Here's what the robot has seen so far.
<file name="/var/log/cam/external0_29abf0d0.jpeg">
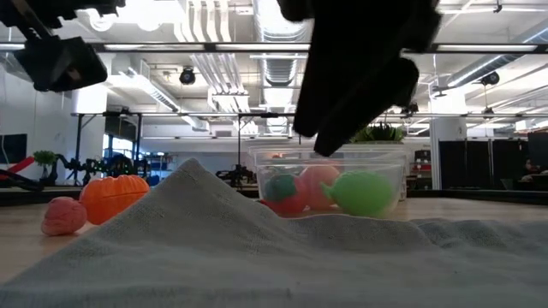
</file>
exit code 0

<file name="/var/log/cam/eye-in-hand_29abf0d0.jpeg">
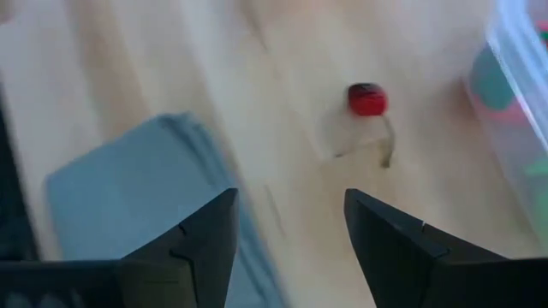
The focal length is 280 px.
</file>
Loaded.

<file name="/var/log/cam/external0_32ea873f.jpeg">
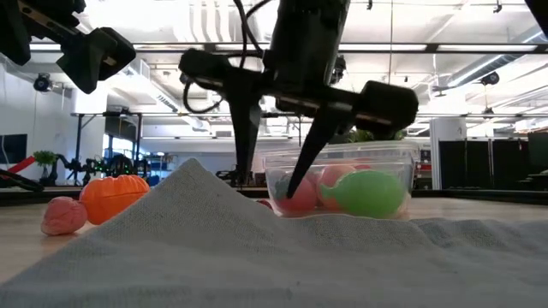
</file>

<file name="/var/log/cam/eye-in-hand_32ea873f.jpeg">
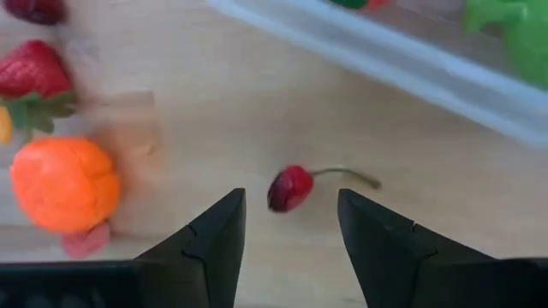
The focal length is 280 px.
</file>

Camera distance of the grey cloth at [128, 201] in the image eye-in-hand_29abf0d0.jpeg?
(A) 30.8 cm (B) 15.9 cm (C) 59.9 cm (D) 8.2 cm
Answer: (B)
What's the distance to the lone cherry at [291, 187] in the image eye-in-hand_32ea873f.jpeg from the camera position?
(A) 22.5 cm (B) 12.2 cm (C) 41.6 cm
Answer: (B)
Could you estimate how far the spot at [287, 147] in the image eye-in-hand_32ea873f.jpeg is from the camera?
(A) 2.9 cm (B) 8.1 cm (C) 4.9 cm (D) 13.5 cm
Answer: (D)
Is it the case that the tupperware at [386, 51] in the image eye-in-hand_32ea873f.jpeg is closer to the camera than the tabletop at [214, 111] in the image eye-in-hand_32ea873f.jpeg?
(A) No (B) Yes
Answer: (B)
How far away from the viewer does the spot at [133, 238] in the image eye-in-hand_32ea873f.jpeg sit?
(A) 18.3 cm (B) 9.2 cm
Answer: (A)
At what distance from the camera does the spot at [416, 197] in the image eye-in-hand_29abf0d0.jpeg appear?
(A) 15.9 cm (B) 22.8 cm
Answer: (A)
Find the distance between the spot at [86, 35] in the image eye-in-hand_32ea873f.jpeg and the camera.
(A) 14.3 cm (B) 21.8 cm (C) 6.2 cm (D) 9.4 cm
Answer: (A)
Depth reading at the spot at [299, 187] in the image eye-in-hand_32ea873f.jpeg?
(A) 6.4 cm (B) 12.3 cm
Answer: (B)
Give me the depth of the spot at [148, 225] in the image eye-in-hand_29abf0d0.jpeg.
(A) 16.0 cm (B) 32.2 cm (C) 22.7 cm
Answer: (A)
